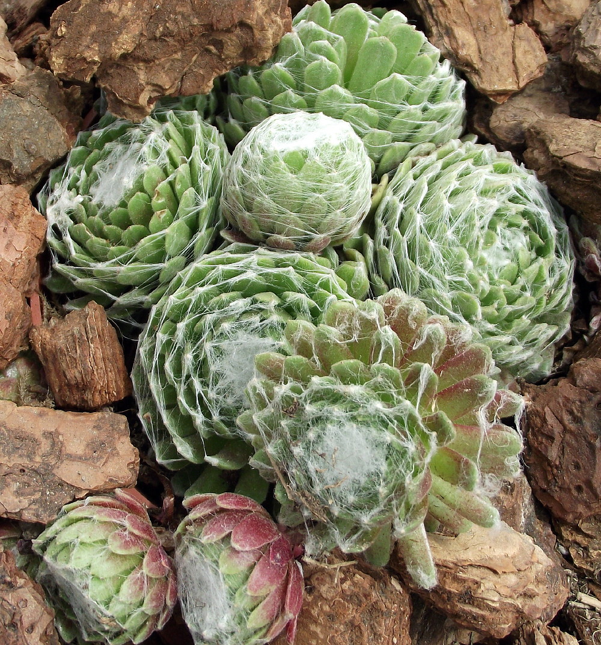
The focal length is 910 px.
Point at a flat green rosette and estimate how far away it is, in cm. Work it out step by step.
Location: (382, 429)
Opposite edges: (287, 349), (496, 519)
Size in pixels = √((496 − 287)² + (519 − 349)²) = 269 px
Physical size ≈ 4.4 cm
Distance from the camera = focal length × physical size ÷ size in pixels = 910 × 4.4 ÷ 269 = 14.9 cm
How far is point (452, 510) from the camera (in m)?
0.152
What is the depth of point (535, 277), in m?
0.190
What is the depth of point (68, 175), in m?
0.193
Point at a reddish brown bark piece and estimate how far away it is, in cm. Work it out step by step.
Location: (493, 580)
Opposite edges: (390, 562), (567, 592)
Size in pixels = √((567 − 390)² + (592 − 562)²) = 180 px
Physical size ≈ 3.2 cm
Distance from the camera = focal length × physical size ÷ size in pixels = 910 × 3.2 ÷ 180 = 16.2 cm
